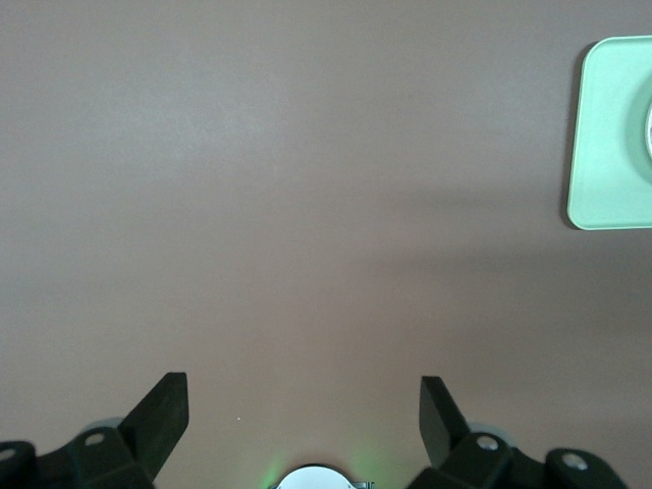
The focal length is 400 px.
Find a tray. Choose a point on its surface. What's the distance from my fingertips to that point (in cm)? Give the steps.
Where the fingertips would meet: at (304, 398), depth: about 16.4 cm
Tray: at (609, 194), depth: about 59.0 cm
Forward = object depth - fingertip depth = 59.0 - 16.4 = 42.6 cm
Right of the fingertips: about 43.3 cm
Down from the fingertips: about -14.5 cm
Total distance = sqrt(forward^2 + right^2 + down^2) = sqrt(42.6^2 + 43.3^2 + (-14.5)^2) = 62.4 cm
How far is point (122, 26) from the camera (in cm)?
54.3
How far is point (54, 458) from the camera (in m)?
0.10
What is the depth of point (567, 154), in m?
0.58
